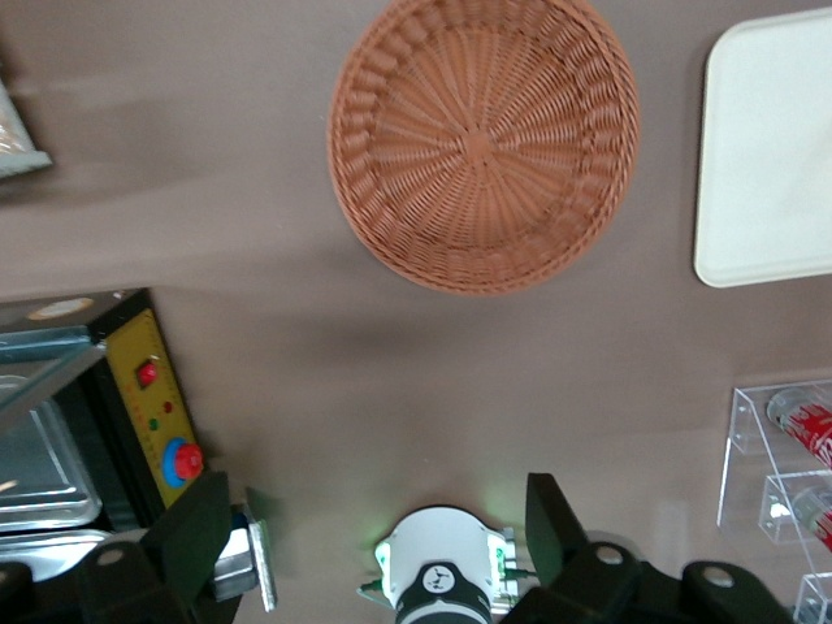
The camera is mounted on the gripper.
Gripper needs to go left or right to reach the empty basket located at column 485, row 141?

right

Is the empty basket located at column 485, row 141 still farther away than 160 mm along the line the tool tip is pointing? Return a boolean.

True

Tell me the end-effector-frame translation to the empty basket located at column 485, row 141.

Right 82 mm, up 173 mm, forward 385 mm

